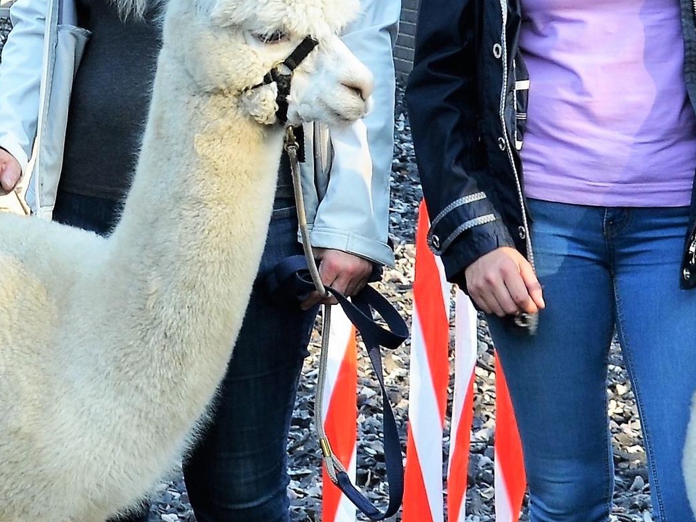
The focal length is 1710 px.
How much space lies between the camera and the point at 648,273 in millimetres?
3093

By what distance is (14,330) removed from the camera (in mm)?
3188

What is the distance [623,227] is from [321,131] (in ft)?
1.91

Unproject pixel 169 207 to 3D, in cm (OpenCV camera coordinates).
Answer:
(-32, -9, 302)

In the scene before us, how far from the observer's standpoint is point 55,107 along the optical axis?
3.31 meters

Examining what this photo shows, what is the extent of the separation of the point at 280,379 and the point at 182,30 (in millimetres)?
745

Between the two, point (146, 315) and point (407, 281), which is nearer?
point (146, 315)

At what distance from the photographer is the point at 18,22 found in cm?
337

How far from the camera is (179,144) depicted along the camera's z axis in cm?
300

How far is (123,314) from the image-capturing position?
3.09 meters

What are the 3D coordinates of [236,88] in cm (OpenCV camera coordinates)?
(-19, -30, 292)

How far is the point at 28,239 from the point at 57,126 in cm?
23

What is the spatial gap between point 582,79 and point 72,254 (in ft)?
3.35

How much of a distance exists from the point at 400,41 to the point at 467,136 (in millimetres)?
11267

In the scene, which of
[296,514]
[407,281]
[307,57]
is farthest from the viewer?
[407,281]

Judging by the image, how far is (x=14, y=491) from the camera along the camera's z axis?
307 centimetres

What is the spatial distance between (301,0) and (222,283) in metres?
0.53

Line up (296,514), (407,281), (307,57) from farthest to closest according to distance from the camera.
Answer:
(407,281), (296,514), (307,57)

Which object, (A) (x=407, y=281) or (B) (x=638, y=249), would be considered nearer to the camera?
(B) (x=638, y=249)

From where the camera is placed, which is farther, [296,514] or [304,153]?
[296,514]

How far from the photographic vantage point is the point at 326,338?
380cm

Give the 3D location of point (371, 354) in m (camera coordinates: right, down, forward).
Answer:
(0.05, 0.18, 3.36)

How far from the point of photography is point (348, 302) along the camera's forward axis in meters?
3.21
